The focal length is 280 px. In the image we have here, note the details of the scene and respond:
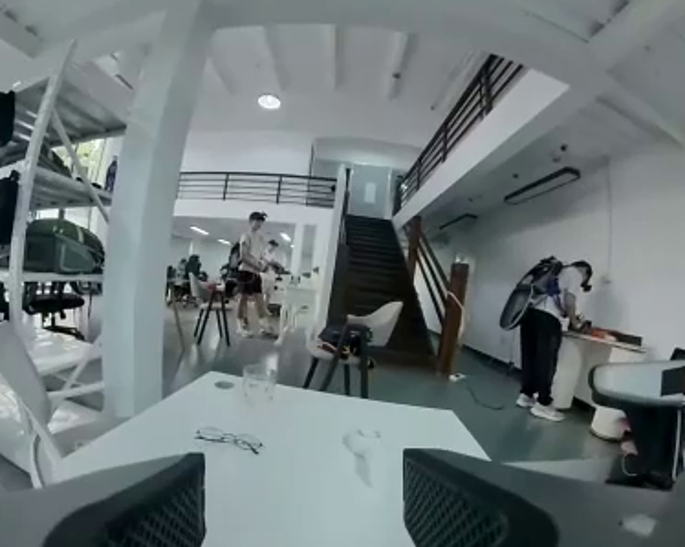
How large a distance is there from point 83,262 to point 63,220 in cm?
21.3

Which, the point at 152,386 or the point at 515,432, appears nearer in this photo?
the point at 152,386

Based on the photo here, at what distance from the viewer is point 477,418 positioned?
6.071ft

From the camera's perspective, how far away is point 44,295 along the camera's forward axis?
162.0 cm

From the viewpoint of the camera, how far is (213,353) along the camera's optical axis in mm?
2464

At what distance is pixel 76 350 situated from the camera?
1019 millimetres

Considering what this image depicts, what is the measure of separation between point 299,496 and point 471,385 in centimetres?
285.2

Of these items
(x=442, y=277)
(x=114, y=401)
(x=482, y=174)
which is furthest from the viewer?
(x=442, y=277)

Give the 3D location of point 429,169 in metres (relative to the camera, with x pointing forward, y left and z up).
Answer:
(4.909, -1.572, 1.883)

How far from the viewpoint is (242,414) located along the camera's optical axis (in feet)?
1.87

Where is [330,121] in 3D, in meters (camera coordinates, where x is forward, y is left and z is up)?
(6.751, 0.219, 3.876)

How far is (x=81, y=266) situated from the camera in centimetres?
91.2

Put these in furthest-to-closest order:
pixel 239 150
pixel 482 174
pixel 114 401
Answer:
1. pixel 239 150
2. pixel 482 174
3. pixel 114 401

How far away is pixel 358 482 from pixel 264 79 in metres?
7.53

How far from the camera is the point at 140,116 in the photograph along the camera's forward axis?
1.06 meters

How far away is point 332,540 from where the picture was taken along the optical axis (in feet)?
0.87

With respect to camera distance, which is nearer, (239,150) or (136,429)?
(136,429)

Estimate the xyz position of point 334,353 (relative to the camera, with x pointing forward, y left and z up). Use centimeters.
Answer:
(135.1, 3.6, -40.5)

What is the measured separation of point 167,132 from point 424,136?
23.420ft

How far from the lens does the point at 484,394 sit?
2.43 m

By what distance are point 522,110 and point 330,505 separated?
2871 millimetres

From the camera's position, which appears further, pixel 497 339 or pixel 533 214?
pixel 497 339

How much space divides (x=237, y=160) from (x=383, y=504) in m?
7.54
